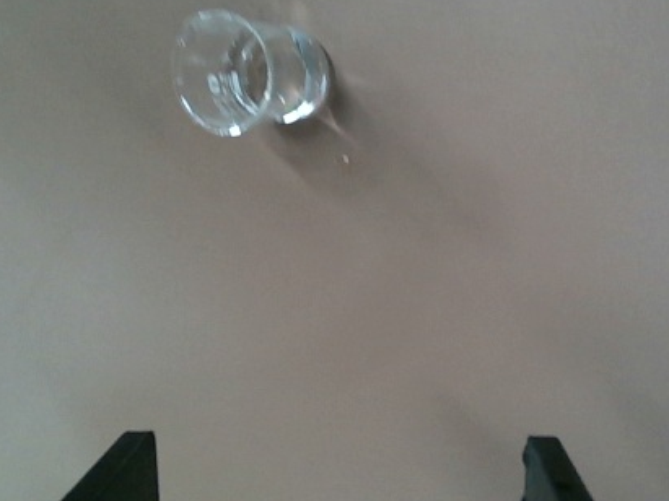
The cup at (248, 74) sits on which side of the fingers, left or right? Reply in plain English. The cup at (248, 74)? left.
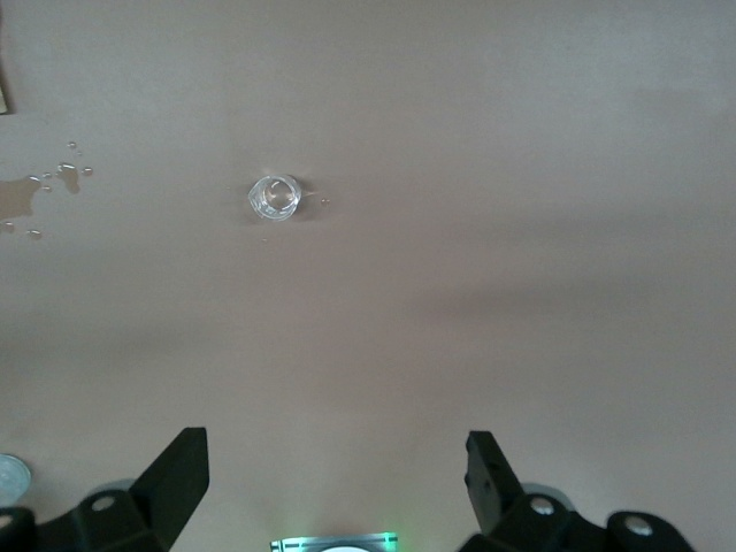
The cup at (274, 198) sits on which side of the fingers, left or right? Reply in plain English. The cup at (274, 198)? left.
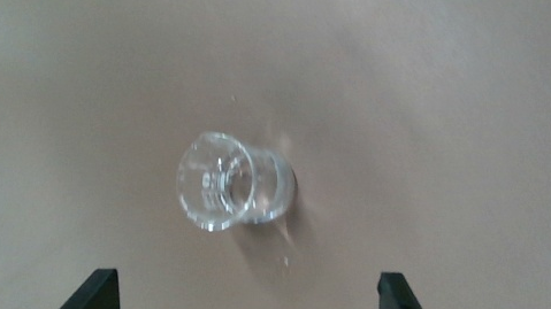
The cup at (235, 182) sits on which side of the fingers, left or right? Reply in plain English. The cup at (235, 182)? left.
